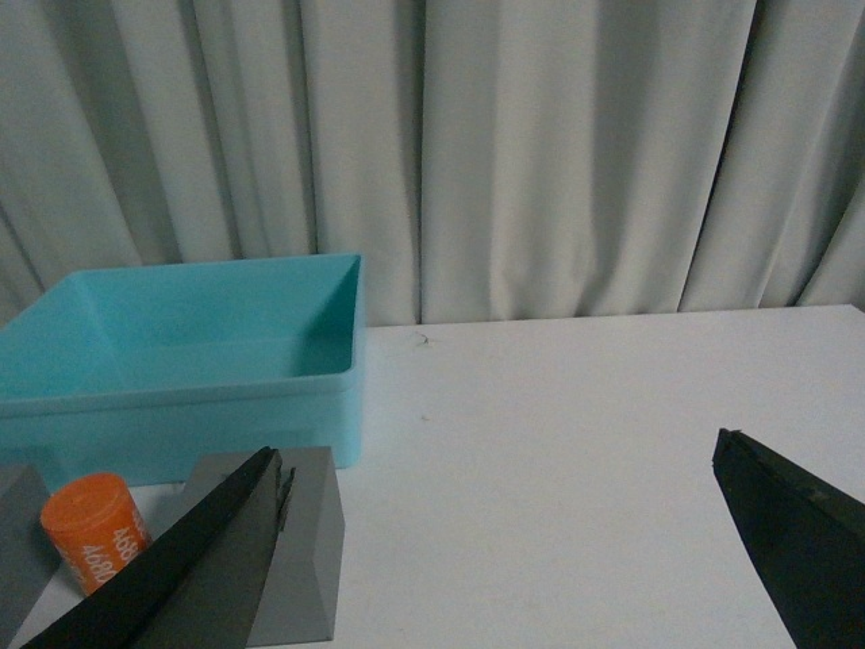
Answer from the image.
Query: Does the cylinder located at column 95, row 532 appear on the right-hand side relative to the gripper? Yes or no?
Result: no
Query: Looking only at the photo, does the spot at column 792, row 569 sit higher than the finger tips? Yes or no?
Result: no
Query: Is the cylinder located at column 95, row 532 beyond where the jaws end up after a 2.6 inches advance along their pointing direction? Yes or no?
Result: yes
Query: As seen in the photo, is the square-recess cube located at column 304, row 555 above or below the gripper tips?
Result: below
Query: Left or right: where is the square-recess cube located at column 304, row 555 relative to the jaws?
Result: left
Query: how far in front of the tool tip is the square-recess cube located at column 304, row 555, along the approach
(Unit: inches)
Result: 4.5 inches
